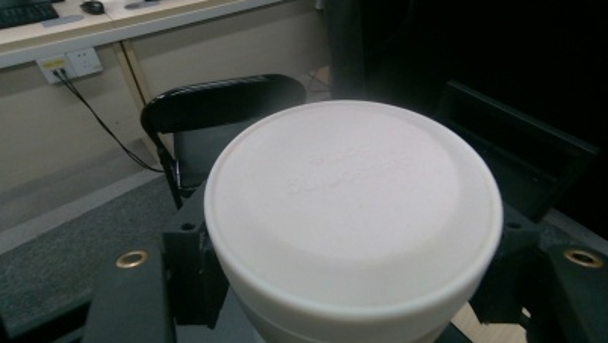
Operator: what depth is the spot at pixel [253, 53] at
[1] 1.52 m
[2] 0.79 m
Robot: 1
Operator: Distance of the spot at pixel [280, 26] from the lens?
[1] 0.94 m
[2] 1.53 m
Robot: 2
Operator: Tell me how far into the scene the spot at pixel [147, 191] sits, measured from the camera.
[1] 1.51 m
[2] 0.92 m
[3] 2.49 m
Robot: 1
